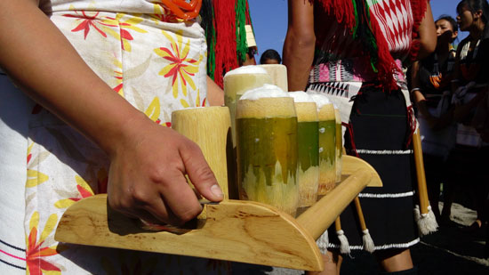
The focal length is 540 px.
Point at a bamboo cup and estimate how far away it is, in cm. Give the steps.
Location: (268, 149)
Edge pixels: (262, 87), (272, 205)
Span in pixels = √((272 - 262)² + (205 - 87)²) = 118 px
Real span ≈ 18.0 cm
Depth = focal length × real span / span in pixels = 540 × 18.0 / 118 = 82.4 cm
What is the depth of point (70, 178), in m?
0.839
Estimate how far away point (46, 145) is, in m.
0.828
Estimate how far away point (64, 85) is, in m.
0.768
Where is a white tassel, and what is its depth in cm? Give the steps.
Location: (426, 221)
Edge pixels: (418, 206), (431, 232)
Span in pixels = √((431 - 418)² + (232 - 206)²) = 29 px
Real span ≈ 8.3 cm
Depth = focal length × real span / span in pixels = 540 × 8.3 / 29 = 154.6 cm
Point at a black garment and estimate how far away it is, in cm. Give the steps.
Location: (390, 166)
Edge pixels: (380, 88), (381, 248)
Span in pixels = √((381 - 380)² + (248 - 88)²) = 160 px
Real span ≈ 44.0 cm
Depth = focal length × real span / span in pixels = 540 × 44.0 / 160 = 148.5 cm
